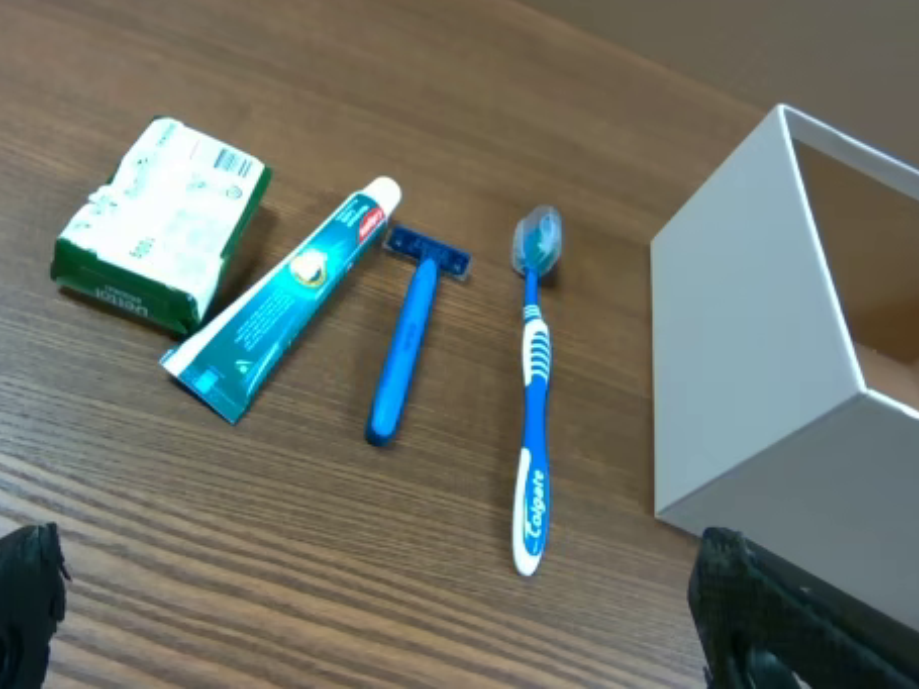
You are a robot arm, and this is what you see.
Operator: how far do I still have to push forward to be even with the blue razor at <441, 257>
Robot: Roughly 22.5cm ahead of the tips.
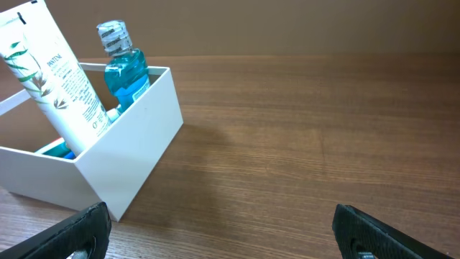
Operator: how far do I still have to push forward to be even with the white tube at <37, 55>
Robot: Roughly 11.5cm ahead of the tips.
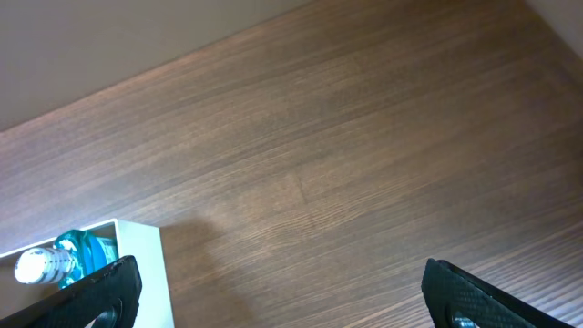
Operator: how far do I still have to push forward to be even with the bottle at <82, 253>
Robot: Roughly 16.9cm ahead of the tips.
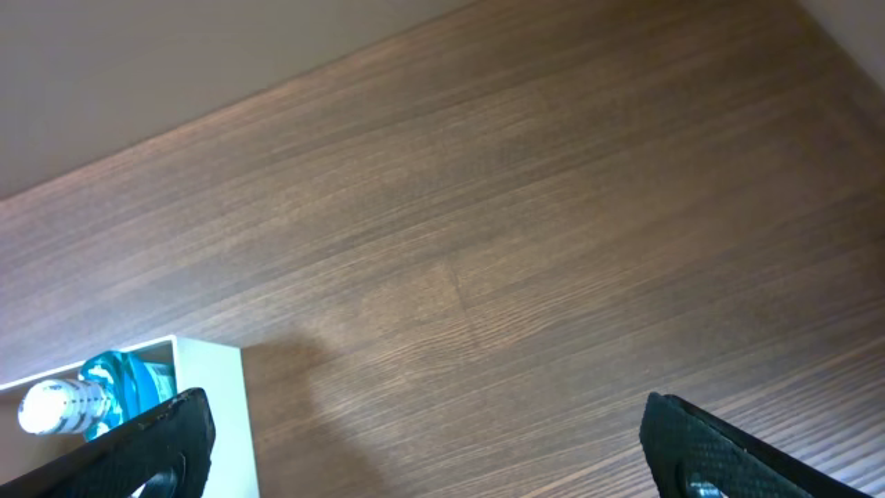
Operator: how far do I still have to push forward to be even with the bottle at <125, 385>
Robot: Roughly 17.0cm ahead of the tips.
